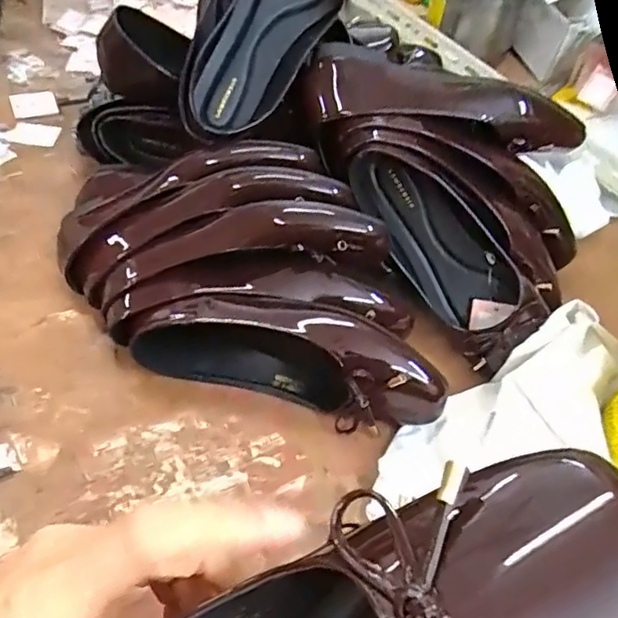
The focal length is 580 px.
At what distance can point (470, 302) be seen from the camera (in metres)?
0.507

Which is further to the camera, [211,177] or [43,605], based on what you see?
[211,177]

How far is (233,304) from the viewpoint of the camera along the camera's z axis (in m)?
0.455

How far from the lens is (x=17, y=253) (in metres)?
0.559

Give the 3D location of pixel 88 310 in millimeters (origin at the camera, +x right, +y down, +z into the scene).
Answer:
(-198, 2, 521)

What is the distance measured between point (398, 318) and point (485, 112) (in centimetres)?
20.5

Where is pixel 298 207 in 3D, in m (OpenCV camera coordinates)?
(-0.008, -0.080, 0.458)

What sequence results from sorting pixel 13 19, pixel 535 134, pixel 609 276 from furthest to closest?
pixel 13 19 > pixel 609 276 > pixel 535 134

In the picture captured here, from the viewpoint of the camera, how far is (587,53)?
0.826 m

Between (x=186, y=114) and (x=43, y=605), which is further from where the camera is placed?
(x=186, y=114)

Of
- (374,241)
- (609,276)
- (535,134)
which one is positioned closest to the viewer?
(374,241)

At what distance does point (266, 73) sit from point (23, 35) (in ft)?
1.624

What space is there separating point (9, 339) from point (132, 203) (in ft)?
0.512

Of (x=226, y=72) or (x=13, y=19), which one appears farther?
(x=13, y=19)

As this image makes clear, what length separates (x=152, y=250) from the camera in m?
0.477

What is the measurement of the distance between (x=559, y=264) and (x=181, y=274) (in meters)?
0.349

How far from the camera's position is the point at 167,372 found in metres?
0.480

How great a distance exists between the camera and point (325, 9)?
0.520 metres

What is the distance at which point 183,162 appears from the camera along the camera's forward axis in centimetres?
48.7

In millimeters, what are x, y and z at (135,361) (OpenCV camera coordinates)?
(-144, 43, 482)

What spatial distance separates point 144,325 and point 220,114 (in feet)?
0.698

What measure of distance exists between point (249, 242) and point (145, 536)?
1.040 feet

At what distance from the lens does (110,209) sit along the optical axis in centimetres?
51.0
